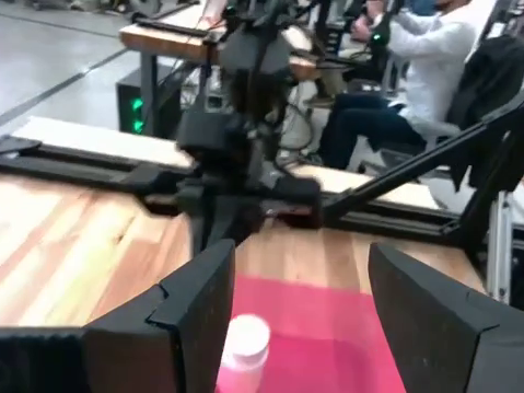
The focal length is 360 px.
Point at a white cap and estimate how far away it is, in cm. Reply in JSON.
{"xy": [248, 328], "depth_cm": 29.1}
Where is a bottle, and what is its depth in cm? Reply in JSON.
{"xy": [244, 356], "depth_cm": 27.4}
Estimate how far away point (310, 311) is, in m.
0.361
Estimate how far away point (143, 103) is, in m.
1.541
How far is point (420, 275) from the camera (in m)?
0.082
